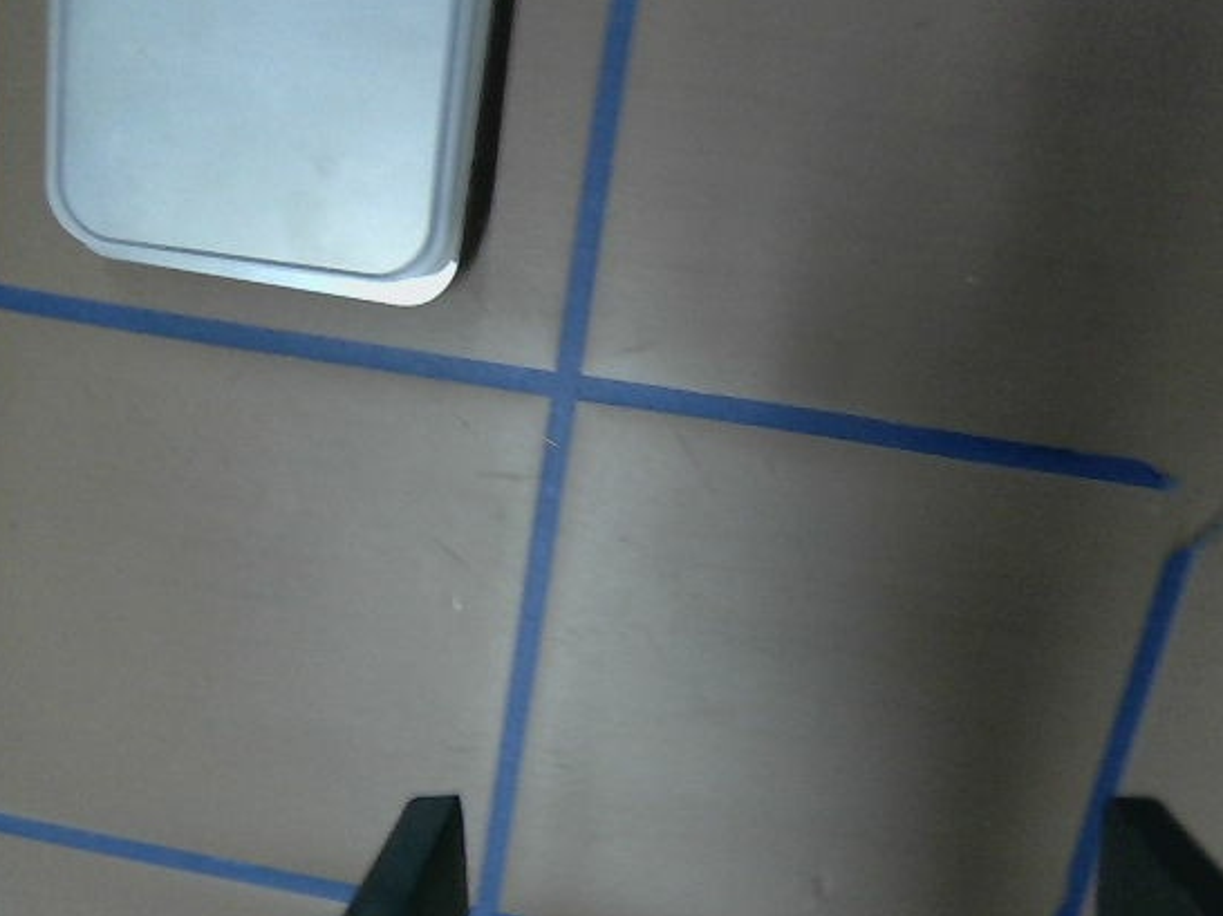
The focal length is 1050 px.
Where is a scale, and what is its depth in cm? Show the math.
Position in the image: (263, 110)
Edge pixels: (48, 128), (496, 128)
Size in pixels = 496 - 48 = 448 px
True size ≈ 17.5 cm
Distance from the camera = focal length · true size / size in pixels = 1050 · 17.5 / 448 = 41.0 cm
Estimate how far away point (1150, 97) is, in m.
0.393
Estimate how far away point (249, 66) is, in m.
0.401
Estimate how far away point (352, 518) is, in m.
0.446
